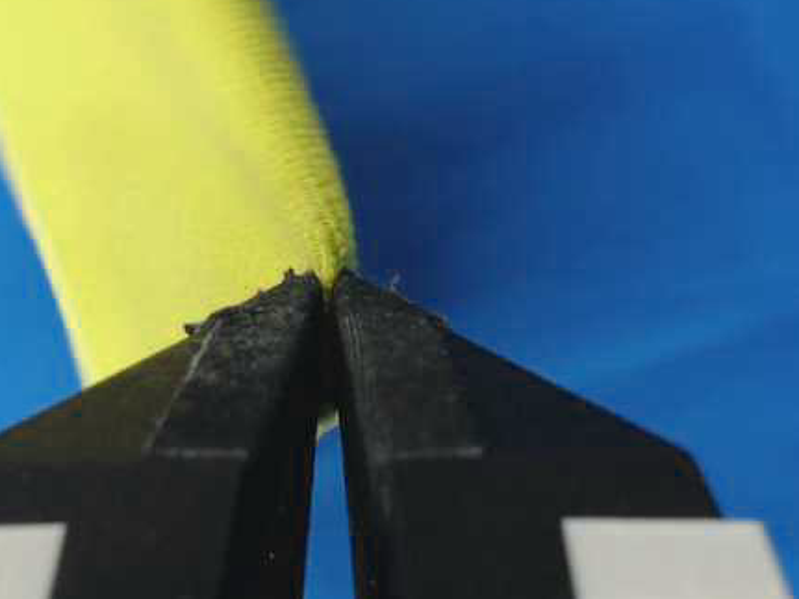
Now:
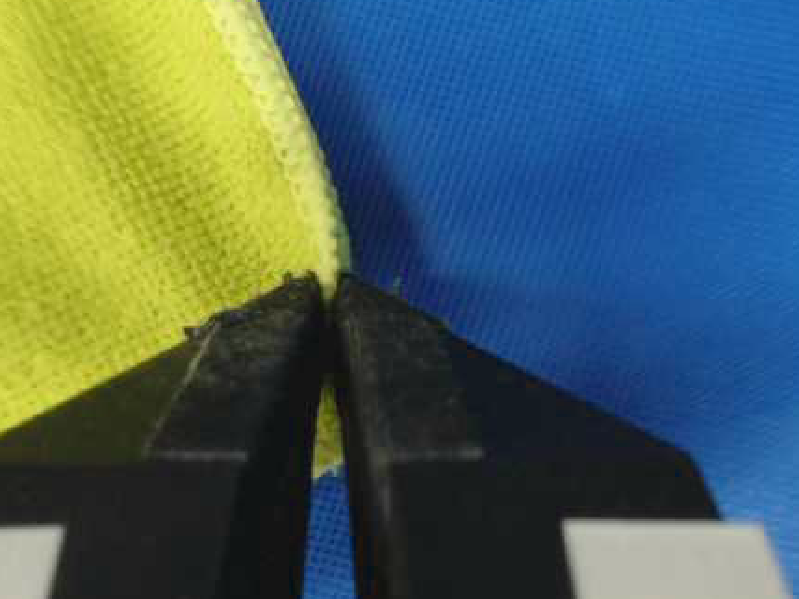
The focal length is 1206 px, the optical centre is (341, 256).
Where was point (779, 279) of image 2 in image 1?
out of view
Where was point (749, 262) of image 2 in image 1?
out of view
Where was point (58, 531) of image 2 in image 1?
on the gripper
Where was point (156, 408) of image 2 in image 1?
on the gripper
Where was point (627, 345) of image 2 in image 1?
out of view
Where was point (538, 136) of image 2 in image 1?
out of view
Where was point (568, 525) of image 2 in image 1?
on the gripper
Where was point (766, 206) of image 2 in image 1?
out of view
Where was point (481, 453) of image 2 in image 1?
on the gripper
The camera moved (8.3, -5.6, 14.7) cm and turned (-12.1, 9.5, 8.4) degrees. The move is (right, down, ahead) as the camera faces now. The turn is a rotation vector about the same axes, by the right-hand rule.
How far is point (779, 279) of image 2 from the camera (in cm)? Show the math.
In image 1: out of view, so can't triangulate
Depth by eye ≈ 17.9 cm
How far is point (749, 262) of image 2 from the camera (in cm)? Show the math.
In image 1: out of view, so can't triangulate
Depth by eye ≈ 17.9 cm
